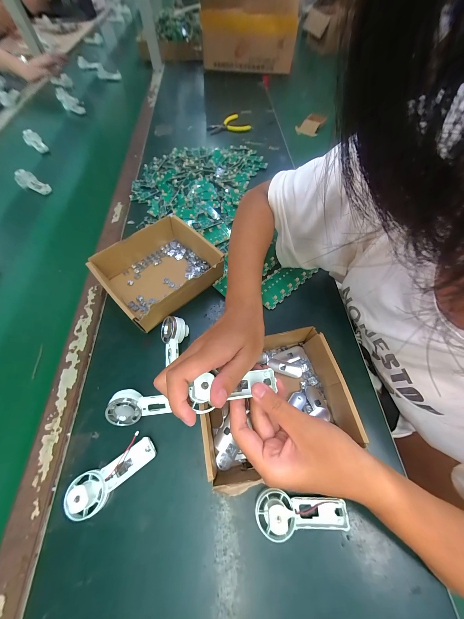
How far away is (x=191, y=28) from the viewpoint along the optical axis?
0.824 metres

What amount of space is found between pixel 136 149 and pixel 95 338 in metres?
0.546

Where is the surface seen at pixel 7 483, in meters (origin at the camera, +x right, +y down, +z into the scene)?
(-0.382, 0.296, 0.363)

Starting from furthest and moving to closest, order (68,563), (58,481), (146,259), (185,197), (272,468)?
(185,197) > (146,259) > (58,481) > (68,563) > (272,468)

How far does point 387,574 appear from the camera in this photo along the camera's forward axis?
0.209 metres

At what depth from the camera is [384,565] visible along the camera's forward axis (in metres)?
0.211

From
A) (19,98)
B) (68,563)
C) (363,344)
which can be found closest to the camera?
(68,563)

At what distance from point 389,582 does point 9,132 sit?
1218 mm

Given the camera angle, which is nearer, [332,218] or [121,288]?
[332,218]

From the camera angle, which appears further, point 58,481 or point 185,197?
point 185,197

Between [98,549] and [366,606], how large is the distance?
0.867ft

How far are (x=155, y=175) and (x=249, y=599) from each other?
702mm

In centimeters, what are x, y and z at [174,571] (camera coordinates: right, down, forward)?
(-5.6, 25.6, 20.8)

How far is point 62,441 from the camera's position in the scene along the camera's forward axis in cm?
26.0

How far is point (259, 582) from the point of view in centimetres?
20.7

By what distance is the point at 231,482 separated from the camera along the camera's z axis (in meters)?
0.203

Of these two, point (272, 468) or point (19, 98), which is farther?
point (19, 98)

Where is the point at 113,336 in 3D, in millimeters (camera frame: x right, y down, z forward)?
(-185, 43, 331)

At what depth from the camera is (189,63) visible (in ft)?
2.913

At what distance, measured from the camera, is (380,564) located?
8.34 inches

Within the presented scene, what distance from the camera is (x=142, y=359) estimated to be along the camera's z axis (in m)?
0.309

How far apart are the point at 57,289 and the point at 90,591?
2.718 ft

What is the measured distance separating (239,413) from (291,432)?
0.047 m
